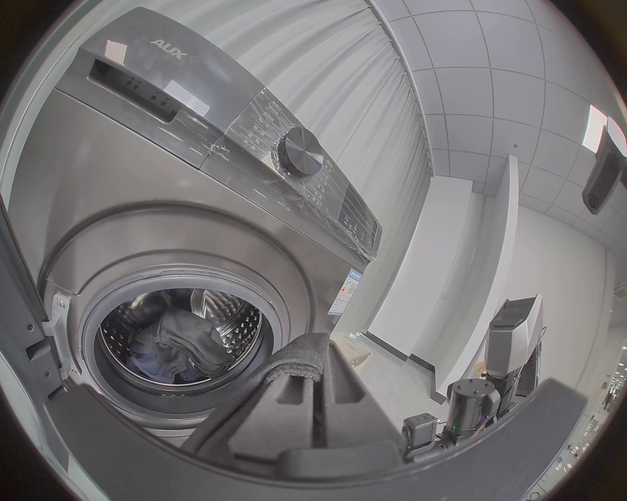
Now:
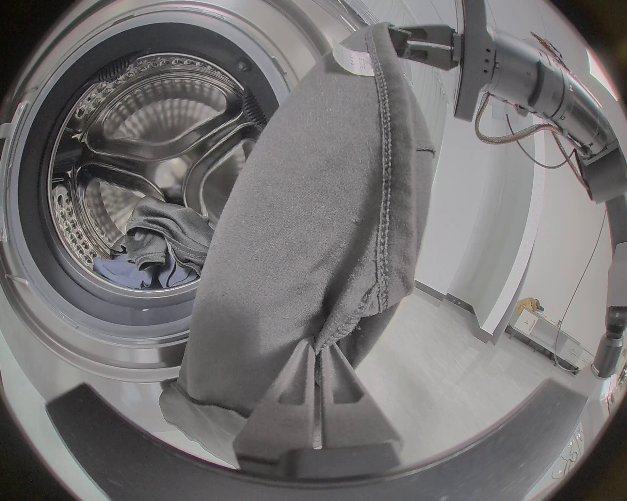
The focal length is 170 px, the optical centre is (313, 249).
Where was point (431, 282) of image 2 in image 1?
[396, 344]
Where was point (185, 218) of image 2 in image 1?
[202, 342]
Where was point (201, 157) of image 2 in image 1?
hidden
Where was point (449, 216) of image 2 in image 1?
[418, 284]
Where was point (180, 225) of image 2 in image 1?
[198, 350]
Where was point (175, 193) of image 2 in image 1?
[183, 296]
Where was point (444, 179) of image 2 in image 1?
[418, 249]
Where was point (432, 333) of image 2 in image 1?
[387, 396]
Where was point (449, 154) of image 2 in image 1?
[426, 226]
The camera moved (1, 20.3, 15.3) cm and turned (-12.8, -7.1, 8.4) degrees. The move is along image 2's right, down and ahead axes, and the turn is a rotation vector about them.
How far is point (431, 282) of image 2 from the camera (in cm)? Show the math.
Match in image 1: (396, 344)
Lens distortion: too large to triangulate
Estimated depth ≈ 184.6 cm
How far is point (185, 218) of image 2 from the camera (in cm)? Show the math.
Match in image 1: (202, 342)
Lens distortion: too large to triangulate
Estimated depth ≈ 20.7 cm
